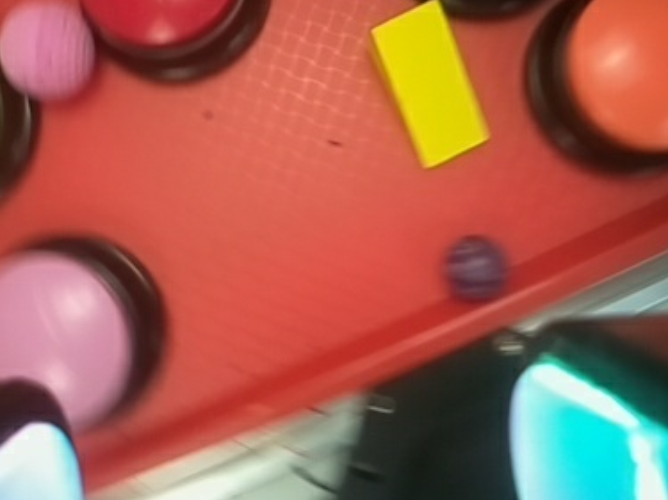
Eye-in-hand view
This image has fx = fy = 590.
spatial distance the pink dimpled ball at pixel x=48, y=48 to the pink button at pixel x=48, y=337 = 0.12 m
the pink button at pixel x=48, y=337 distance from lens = 0.23 m
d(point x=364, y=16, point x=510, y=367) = 0.17 m
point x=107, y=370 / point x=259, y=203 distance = 0.09 m
